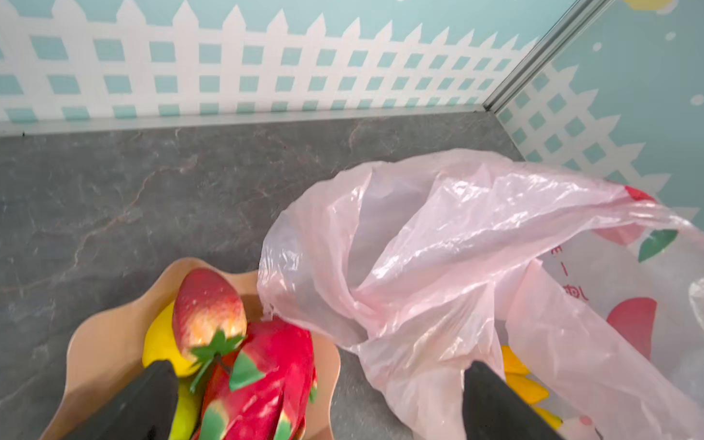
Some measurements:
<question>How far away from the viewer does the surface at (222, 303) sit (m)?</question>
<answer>Roughly 0.251 metres.</answer>
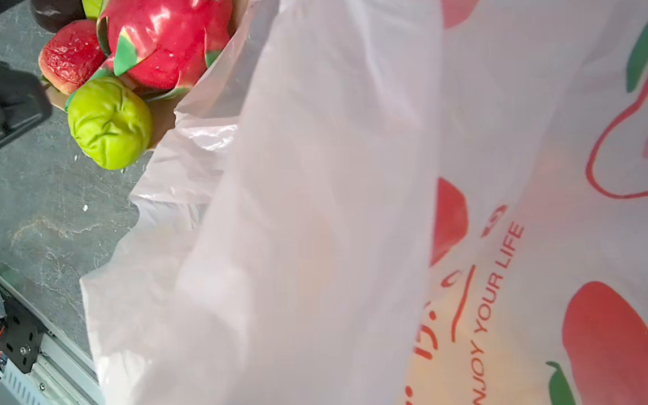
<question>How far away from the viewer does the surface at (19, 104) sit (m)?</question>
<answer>Roughly 0.097 metres.</answer>
